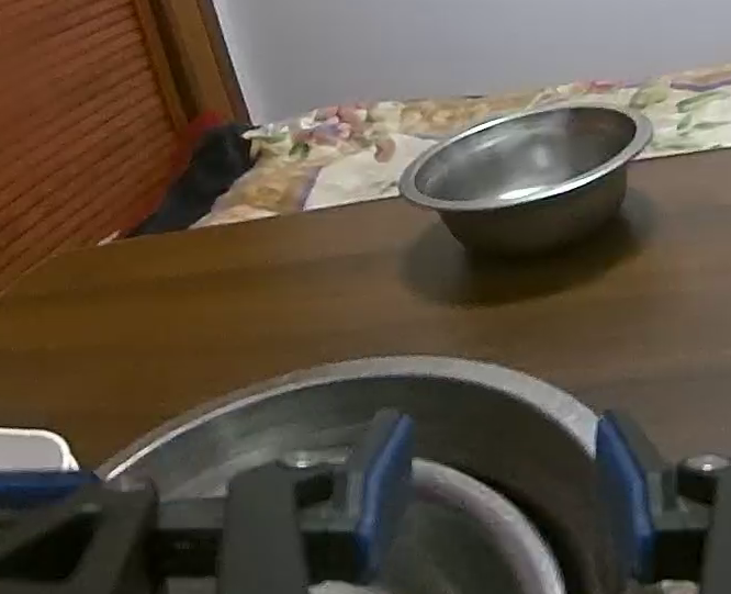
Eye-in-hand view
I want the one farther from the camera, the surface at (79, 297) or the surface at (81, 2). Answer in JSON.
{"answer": "surface at (81, 2)"}
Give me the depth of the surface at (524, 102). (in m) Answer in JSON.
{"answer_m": 1.48}
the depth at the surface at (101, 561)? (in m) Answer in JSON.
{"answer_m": 0.08}
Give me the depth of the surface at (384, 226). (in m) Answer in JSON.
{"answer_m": 0.48}
